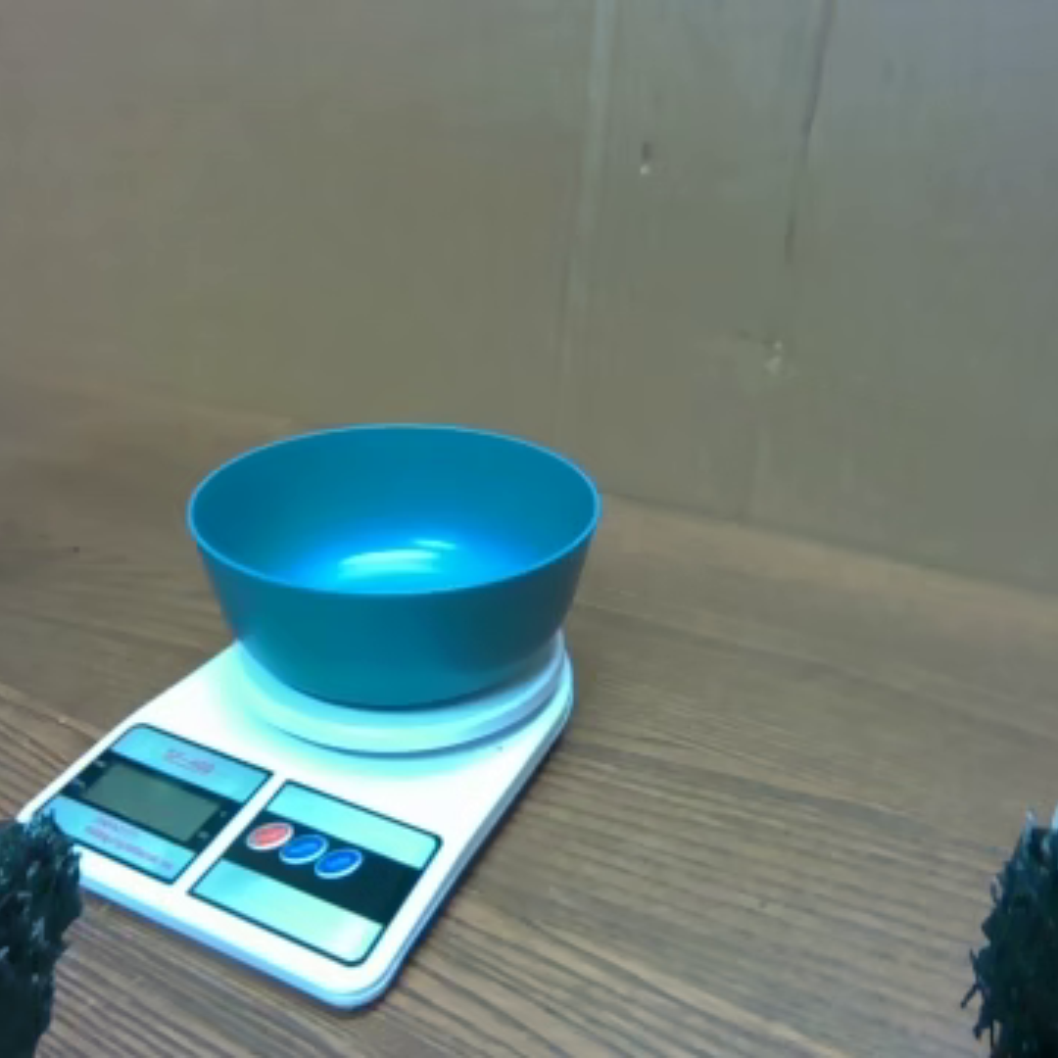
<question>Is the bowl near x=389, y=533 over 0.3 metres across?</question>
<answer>nope</answer>
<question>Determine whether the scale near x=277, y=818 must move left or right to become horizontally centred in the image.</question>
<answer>right</answer>
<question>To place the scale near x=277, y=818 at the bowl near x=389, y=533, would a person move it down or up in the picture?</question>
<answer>up</answer>
